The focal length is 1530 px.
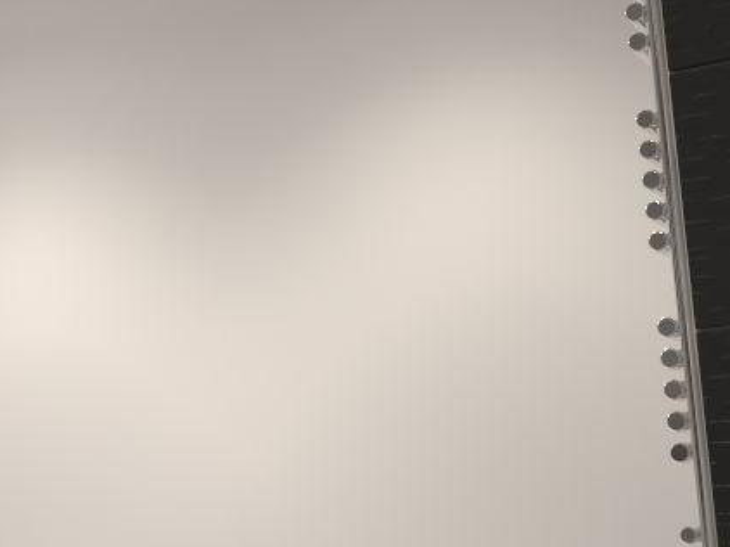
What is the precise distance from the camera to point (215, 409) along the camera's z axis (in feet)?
10.7

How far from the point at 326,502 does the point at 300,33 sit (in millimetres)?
983

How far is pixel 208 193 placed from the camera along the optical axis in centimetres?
331

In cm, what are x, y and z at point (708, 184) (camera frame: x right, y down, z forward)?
(36, -9, 165)

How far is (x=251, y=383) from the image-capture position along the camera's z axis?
3.22 meters

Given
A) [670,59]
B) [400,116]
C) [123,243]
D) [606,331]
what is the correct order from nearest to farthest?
1. [670,59]
2. [606,331]
3. [400,116]
4. [123,243]

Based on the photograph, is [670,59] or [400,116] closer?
[670,59]

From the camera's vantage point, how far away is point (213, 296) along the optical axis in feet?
10.8

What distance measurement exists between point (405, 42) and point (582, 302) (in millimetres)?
653

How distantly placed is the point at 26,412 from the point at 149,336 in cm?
37

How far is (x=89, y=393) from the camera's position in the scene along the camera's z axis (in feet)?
11.1

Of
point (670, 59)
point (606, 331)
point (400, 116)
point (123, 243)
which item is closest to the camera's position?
point (670, 59)

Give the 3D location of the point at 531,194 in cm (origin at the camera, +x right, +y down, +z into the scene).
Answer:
(32, -15, 300)

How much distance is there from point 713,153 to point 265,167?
1706mm

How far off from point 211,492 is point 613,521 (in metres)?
0.87

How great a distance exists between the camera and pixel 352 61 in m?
3.20

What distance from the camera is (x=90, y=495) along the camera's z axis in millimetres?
3363

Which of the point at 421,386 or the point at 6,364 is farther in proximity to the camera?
the point at 6,364

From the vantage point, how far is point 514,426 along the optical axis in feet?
9.73

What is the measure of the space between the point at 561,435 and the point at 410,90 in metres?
0.76

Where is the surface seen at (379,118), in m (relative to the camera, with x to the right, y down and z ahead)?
(0.03, -0.31, 3.16)

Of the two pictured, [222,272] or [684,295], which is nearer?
[684,295]

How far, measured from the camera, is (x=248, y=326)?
3.24m
